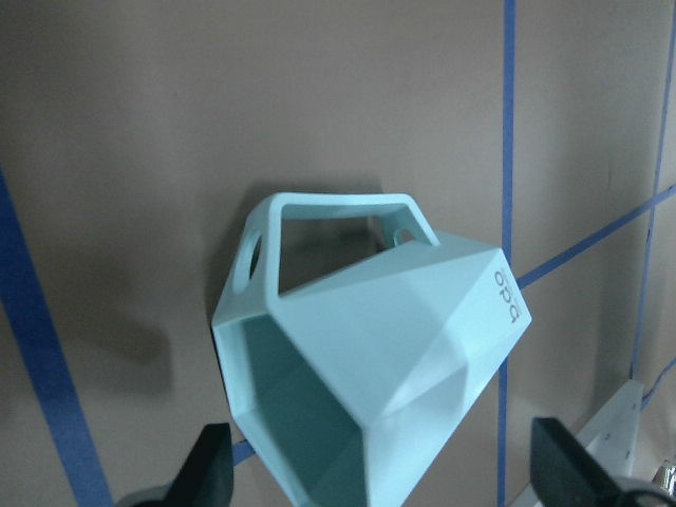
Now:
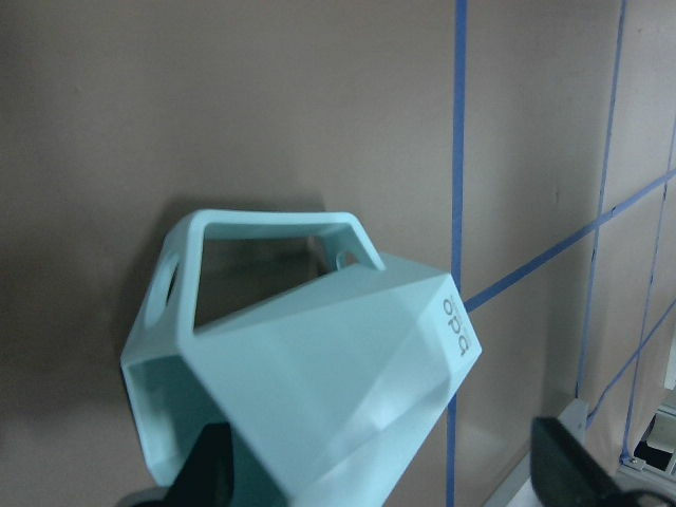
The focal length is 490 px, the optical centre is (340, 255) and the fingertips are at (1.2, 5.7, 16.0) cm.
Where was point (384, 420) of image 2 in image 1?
[440, 375]
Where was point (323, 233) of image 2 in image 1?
[382, 213]
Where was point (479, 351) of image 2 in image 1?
[529, 320]
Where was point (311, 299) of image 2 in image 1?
[374, 270]
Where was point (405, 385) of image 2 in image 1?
[459, 344]
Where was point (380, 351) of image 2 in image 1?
[437, 314]
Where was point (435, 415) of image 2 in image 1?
[486, 377]
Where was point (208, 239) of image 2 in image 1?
[284, 218]
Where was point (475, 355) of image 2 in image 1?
[526, 323]
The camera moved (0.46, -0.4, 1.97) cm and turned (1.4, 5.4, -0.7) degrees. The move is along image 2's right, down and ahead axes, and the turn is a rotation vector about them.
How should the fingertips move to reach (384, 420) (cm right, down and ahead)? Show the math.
Match in image 1: (440, 375)
Lens distortion: small
With the camera's turn undone = (440, 375) rotated by (-1.4, -5.4, 0.7) degrees = (392, 387)
Parallax in y = 387 - 420 = -33 px
Pixels from centre = 387 - 255 = 132 px
Depth = (focal length * move down - pixels from centre * move ahead) / parallax = (490 * (-0.4) - 132 * 1.97) / (-33) = (-196 - 260.04) / (-33) = -456.04 / (-33) = 13.8 cm
Right of the camera = (x - centre x) * depth / focal length = (384 - 340) * 13.8 / 490 = 1.2 cm
Down from the camera = (y - centre y) * depth / focal length = (420 - 255) * 13.8 / 490 = 4.6 cm
Offset = (right, down, depth) - fingertips = (1.2, 4.6, 13.8) - (1.2, 5.7, 16.0) = (0.0, -1.1, -2.2) cm
Between the fingers? maybe
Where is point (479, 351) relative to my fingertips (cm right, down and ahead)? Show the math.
Match in image 1: (529, 320)
Lens distortion: small
With the camera's turn undone = (529, 320) rotated by (-1.4, -5.4, 0.7) degrees = (477, 332)
Parallax in y = 332 - 351 = -19 px
Pixels from centre = 332 - 255 = 77 px
Depth = (focal length * move down - pixels from centre * move ahead) / parallax = (490 * (-0.4) - 77 * 1.97) / (-19) = (-196 - 151.69) / (-19) = -347.69 / (-19) = 18.3 cm
Right of the camera = (x - centre x) * depth / focal length = (479 - 340) * 18.3 / 490 = 5.2 cm
Down from the camera = (y - centre y) * depth / focal length = (351 - 255) * 18.3 / 490 = 3.6 cm
Offset = (right, down, depth) - fingertips = (5.2, 3.6, 18.3) - (1.2, 5.7, 16.0) = (4.0, -2.1, 2.3) cm
Between the fingers? no
